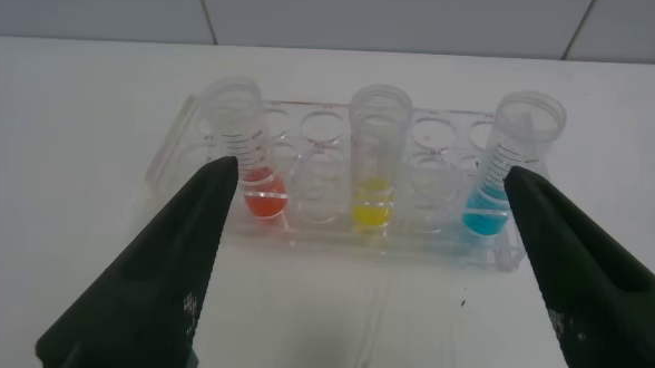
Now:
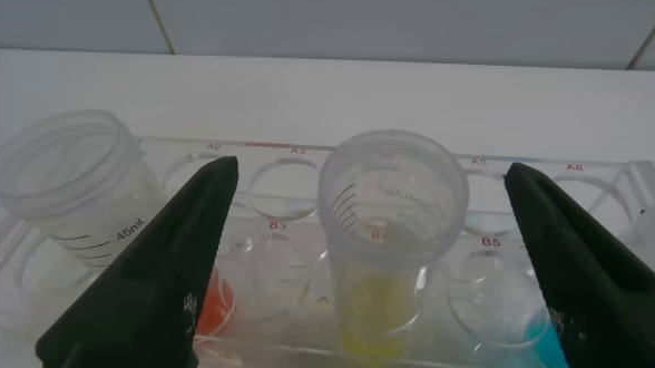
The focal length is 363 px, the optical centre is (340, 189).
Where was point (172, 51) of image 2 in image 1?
[215, 42]
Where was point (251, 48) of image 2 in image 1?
[278, 40]
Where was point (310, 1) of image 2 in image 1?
[325, 6]
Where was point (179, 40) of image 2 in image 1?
[225, 34]
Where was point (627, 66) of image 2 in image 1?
[561, 57]
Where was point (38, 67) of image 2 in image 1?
[114, 54]
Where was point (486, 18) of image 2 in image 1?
[455, 20]
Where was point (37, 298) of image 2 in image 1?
[152, 205]
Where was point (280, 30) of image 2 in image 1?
[301, 27]
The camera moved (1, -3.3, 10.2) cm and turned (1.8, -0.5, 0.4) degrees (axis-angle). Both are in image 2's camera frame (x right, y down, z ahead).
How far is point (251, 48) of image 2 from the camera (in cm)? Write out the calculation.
Same point in image 1: (278, 40)
Lens distortion: small
Corrected for the turn = (278, 40) rotated by (-1.8, 0.5, -0.4) degrees = (281, 54)
Parallax in x = 281 - 251 = 30 px
Pixels from centre = 281 - 340 = -59 px
Depth = (focal length * move right - pixels from centre * move ahead) / parallax = (363 * 1 - (-59) * 10.2) / 30 = (363 - (-601.8)) / 30 = 964.8 / 30 = 32.2 cm
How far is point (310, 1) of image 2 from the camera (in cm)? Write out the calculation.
Same point in image 1: (325, 6)
Lens distortion: small
Corrected for the turn = (325, 6) rotated by (-1.8, 0.5, -0.4) degrees = (327, 20)
Parallax in y = 20 - 1 = 19 px
Pixels from centre = 20 - 189 = -169 px
Depth = (focal length * move down - pixels from centre * move ahead) / parallax = (363 * (-3.3) - (-169) * 10.2) / 19 = (-1197.9 - (-1723.8)) / 19 = 525.9 / 19 = 27.7 cm
